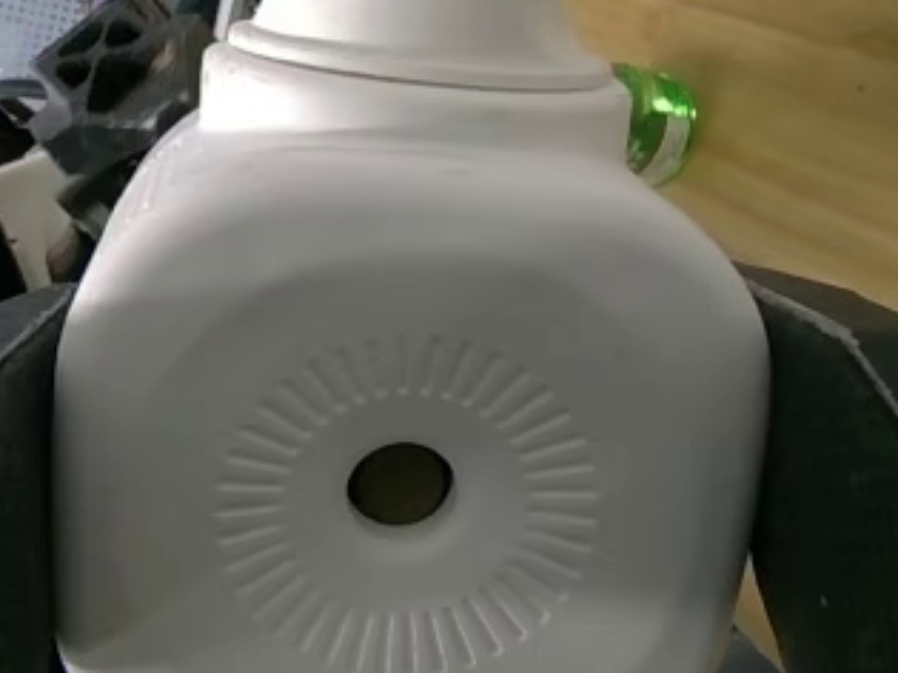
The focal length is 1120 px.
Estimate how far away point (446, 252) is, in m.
0.081
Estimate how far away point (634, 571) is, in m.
0.087
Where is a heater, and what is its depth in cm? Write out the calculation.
Location: (409, 451)
Opposite edges: (64, 345), (765, 374)
Size in pixels = sqrt((765 - 64)**2 + (374 - 345)**2) = 702 px
Physical size ~ 5.4 cm
Depth = focal length * physical size / size in pixels = 1120 * 5.4 / 702 = 8.6 cm
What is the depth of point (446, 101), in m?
0.086
